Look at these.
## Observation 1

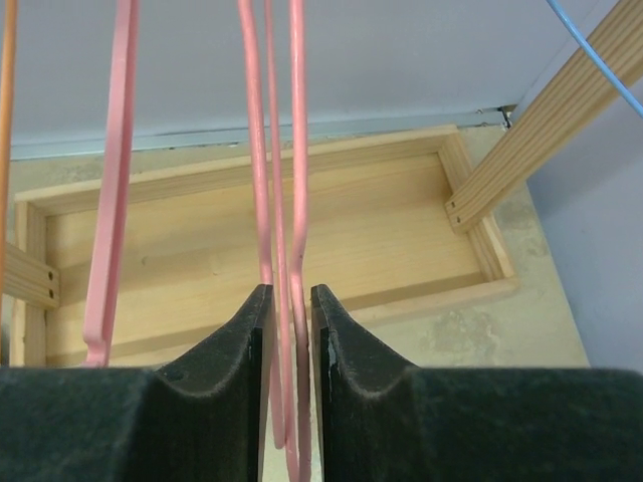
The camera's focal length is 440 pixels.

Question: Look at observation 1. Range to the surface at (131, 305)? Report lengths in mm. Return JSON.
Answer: {"value_mm": 509}

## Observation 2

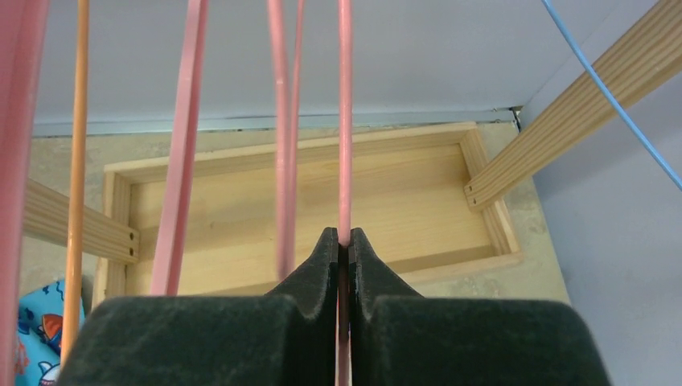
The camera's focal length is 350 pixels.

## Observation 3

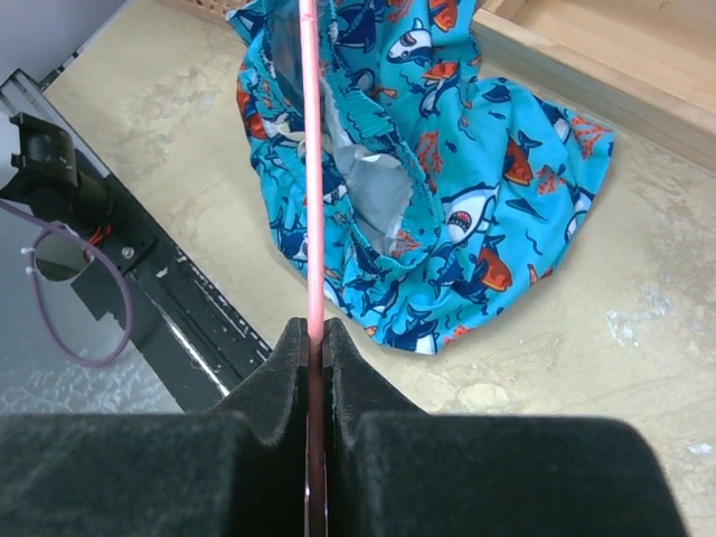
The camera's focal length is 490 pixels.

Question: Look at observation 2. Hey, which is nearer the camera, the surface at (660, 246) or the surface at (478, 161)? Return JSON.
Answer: {"value": "surface at (660, 246)"}

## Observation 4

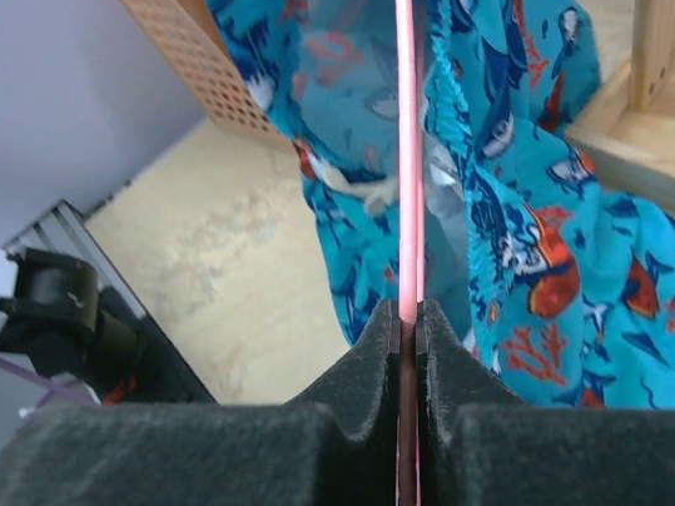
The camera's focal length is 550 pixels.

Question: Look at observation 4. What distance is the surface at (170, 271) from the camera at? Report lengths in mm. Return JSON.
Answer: {"value_mm": 639}

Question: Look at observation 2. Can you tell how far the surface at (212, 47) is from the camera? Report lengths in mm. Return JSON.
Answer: {"value_mm": 465}

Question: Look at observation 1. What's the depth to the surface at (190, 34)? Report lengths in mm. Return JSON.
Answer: {"value_mm": 475}

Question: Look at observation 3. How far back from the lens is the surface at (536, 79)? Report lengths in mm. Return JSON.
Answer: {"value_mm": 519}

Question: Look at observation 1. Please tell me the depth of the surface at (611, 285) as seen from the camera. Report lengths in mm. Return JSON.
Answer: {"value_mm": 559}

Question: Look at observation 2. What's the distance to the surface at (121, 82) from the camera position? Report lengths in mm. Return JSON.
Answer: {"value_mm": 508}

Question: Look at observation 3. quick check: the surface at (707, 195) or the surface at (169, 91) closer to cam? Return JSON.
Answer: {"value": "surface at (707, 195)"}

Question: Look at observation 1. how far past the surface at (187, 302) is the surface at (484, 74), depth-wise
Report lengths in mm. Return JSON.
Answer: {"value_mm": 109}

